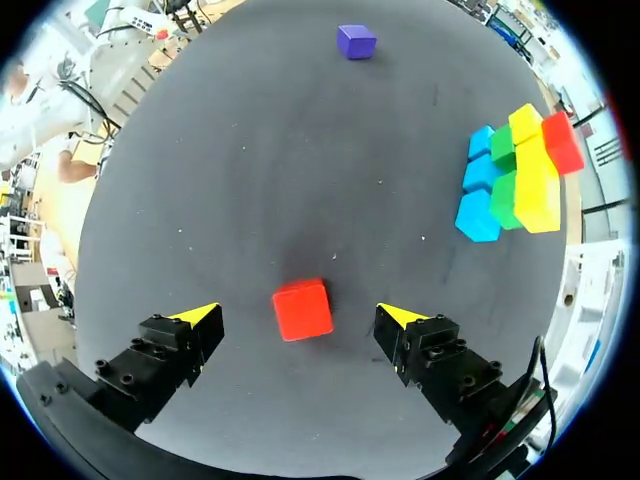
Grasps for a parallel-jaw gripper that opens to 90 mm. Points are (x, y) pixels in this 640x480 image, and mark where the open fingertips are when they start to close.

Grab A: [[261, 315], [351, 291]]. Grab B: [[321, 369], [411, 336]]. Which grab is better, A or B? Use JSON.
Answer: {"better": "A", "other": "misses"}

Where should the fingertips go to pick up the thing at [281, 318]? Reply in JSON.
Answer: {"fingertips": [[267, 310], [343, 294]]}

